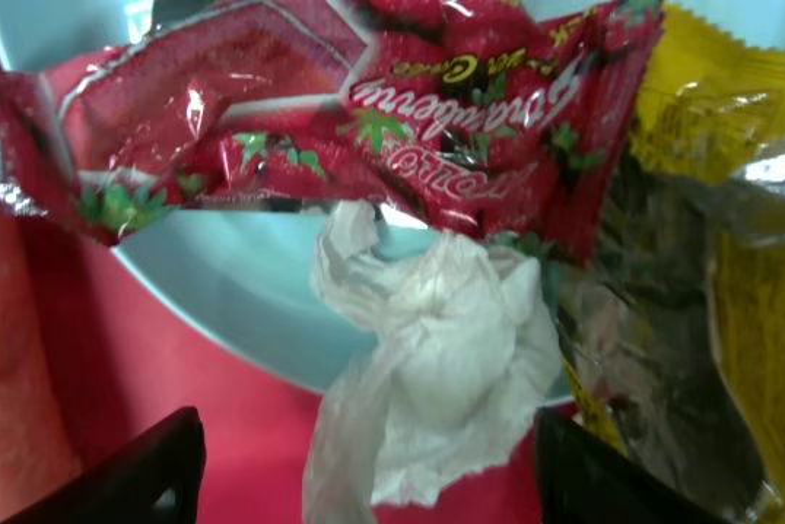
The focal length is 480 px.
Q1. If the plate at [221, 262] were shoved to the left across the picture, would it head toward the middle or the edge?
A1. the edge

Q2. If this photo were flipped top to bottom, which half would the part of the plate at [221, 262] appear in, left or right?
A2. left

